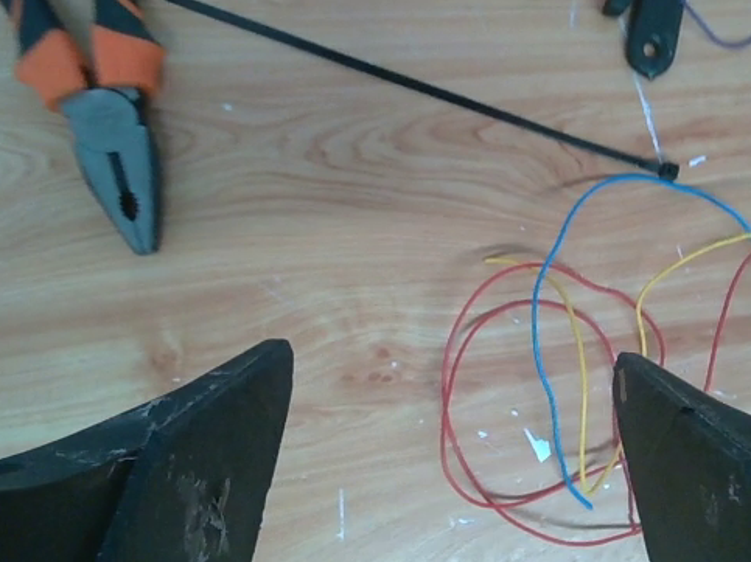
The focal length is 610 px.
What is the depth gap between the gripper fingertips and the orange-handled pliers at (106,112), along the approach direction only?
12.3 centimetres.
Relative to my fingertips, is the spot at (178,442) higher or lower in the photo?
Lower.
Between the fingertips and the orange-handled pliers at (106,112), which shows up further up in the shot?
The orange-handled pliers at (106,112).
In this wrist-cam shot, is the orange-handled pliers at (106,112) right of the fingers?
nope
